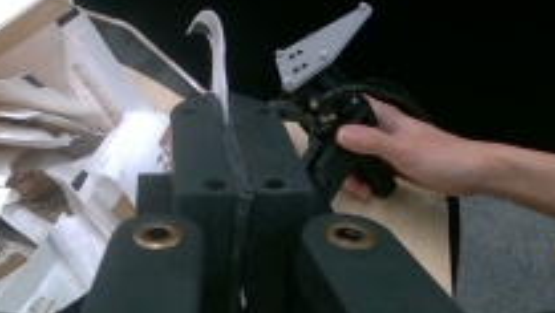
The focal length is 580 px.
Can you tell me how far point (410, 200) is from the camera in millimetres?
570

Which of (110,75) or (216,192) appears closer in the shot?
(216,192)

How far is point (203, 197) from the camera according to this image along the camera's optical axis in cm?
7.9

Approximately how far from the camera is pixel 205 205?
80 mm

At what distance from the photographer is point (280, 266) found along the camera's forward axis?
3.29 inches

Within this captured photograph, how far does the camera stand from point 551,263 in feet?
5.639

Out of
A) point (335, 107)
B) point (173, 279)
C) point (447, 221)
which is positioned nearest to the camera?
point (173, 279)

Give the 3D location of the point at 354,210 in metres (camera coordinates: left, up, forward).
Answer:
(-0.064, -0.046, 0.530)

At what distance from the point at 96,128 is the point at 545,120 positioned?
0.573 meters

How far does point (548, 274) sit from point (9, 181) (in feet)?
5.634

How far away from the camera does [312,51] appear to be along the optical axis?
462 millimetres

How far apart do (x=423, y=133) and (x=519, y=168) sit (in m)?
0.072

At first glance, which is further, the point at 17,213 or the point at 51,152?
the point at 51,152

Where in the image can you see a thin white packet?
(213, 54)

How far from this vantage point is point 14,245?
0.162 m

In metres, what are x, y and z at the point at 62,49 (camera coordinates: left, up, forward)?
(0.076, 0.038, 0.192)

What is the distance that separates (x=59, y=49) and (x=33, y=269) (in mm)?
84

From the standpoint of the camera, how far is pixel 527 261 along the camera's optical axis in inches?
66.99
